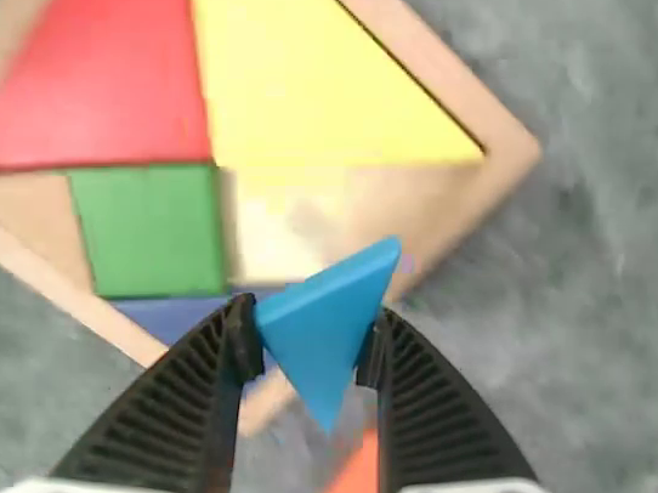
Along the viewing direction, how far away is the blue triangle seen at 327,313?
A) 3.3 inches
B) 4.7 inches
B

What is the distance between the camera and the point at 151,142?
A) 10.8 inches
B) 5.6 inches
B

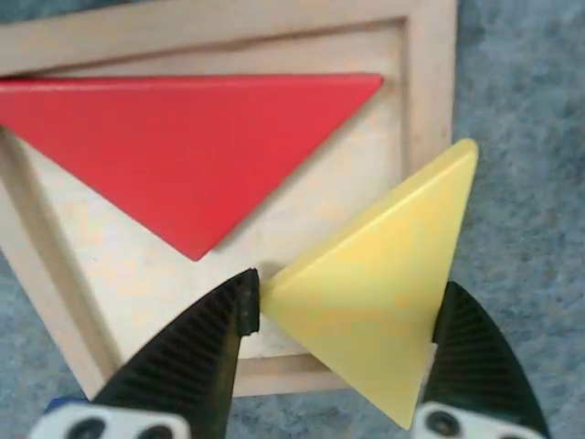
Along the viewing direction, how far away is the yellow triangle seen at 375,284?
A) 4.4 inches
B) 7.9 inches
A

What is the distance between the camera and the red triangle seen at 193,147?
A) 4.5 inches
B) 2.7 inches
A

